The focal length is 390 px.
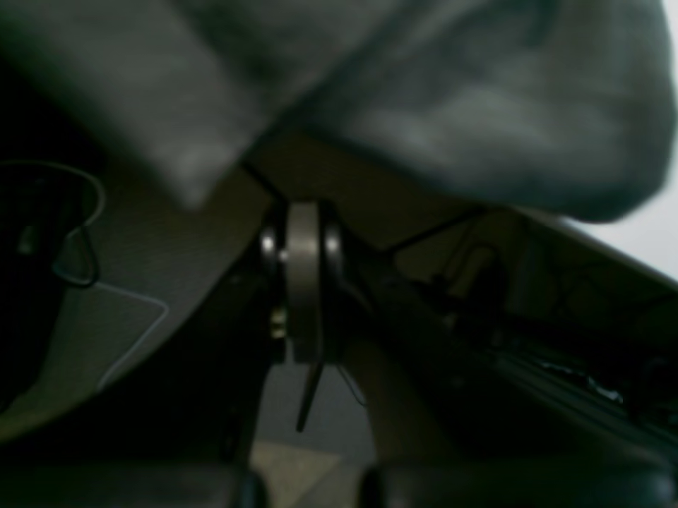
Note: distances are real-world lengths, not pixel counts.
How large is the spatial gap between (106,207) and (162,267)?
0.514ft

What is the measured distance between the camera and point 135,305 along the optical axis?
0.768 m

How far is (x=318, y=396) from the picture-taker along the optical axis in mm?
1036

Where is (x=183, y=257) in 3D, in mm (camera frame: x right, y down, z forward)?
(-326, 8, 787)

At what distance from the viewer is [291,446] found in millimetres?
1033

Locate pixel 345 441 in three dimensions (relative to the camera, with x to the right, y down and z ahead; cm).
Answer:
(1.5, 52.9, 109.4)

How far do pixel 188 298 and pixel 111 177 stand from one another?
285 millimetres

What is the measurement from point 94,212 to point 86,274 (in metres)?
0.124

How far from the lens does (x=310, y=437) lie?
3.445ft

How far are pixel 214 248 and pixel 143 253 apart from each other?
0.142 m

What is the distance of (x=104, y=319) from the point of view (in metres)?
0.750

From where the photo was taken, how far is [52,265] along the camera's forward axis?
0.681 metres

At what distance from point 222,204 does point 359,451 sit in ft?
2.628

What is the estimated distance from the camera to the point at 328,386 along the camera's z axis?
41.04 inches

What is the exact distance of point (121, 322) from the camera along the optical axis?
76.5 centimetres

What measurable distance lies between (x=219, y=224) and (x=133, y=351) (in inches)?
12.80

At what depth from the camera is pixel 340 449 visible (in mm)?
1091

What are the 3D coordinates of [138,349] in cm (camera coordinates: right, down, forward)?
(-42.6, 20.3, 78.7)
